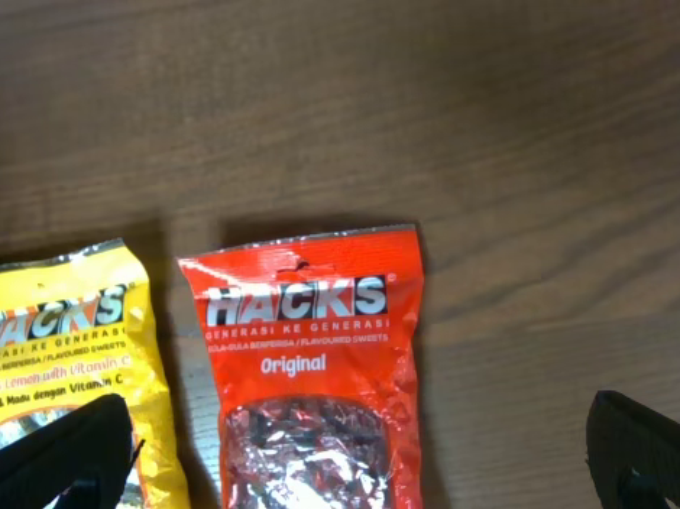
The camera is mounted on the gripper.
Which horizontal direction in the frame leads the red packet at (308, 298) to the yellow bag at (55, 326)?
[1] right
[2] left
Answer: 2
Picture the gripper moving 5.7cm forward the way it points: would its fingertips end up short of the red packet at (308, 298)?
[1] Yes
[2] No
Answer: 1
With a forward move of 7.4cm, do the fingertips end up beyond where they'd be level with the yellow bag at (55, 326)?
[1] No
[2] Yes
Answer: 1
